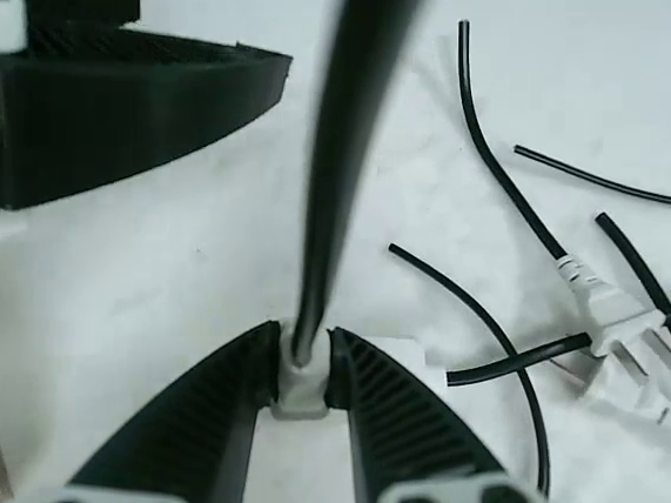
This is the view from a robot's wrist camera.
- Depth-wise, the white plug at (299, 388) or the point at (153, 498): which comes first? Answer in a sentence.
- That's the point at (153, 498).
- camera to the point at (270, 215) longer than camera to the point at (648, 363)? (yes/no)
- Yes
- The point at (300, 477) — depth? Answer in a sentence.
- It's about 18.4 cm away.
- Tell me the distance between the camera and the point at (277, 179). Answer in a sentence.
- The camera is 24.4 cm from the point at (277, 179).
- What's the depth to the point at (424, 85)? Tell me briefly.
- Maybe 27.2 cm.
